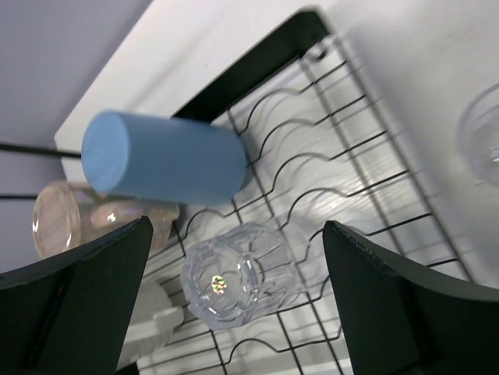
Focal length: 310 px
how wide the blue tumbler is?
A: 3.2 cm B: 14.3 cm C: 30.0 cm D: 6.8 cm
D
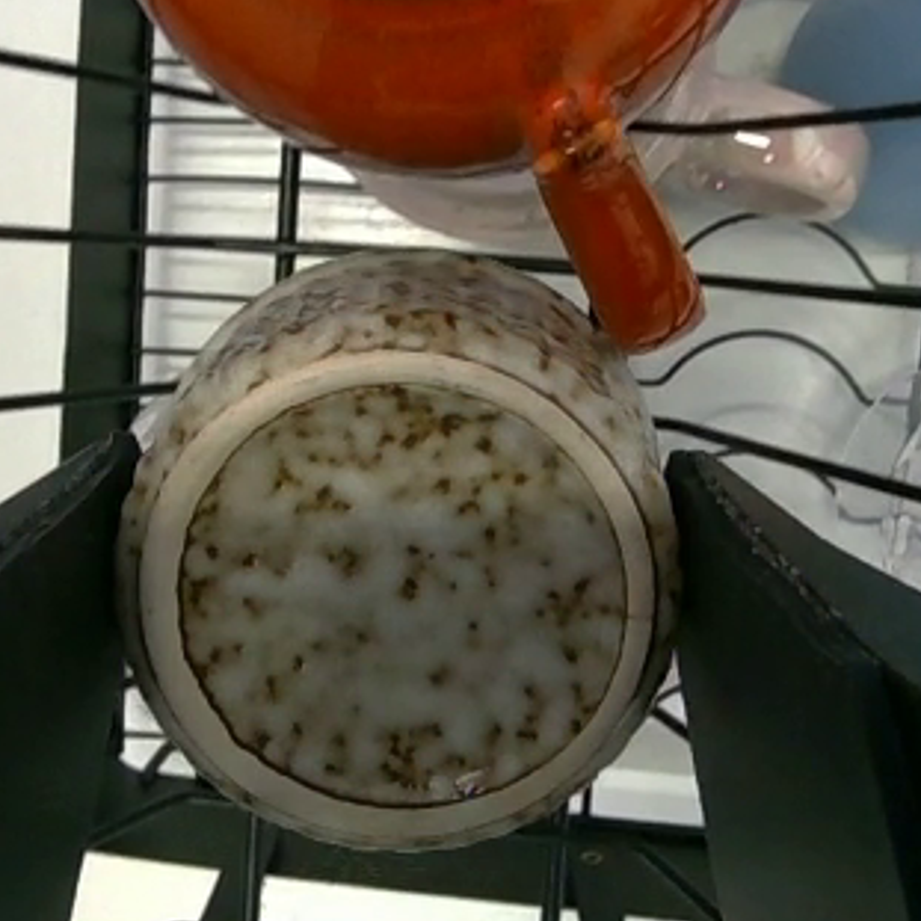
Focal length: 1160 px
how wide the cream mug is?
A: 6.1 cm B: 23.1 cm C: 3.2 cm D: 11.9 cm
A
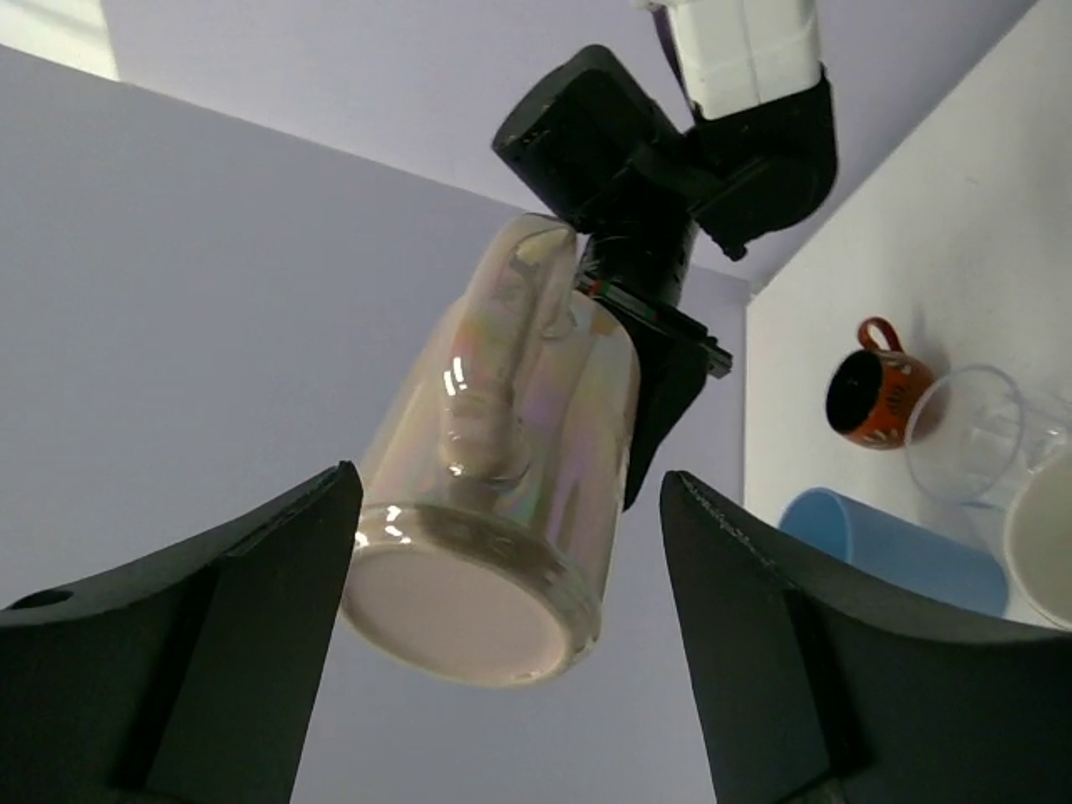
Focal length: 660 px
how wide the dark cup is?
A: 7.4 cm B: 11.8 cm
A
